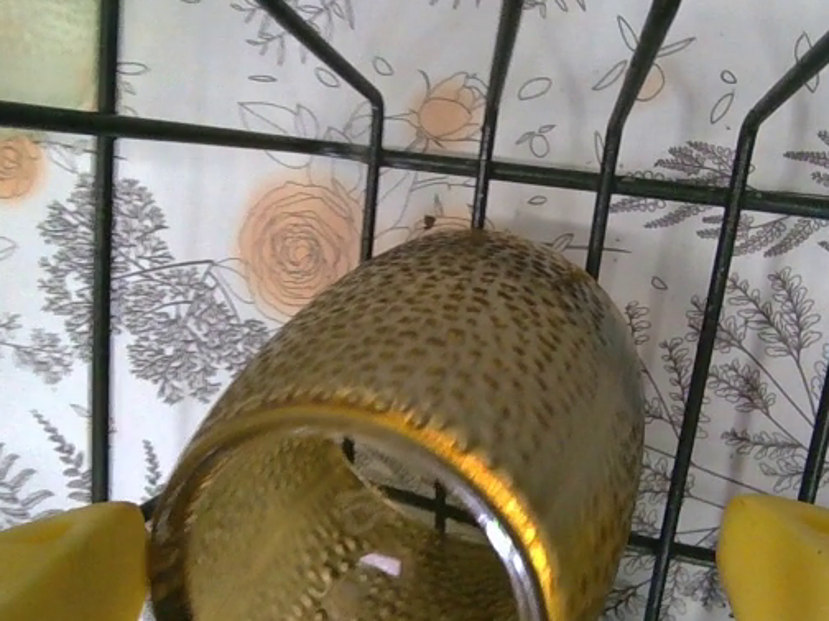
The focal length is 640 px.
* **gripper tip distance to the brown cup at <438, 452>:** 22 mm
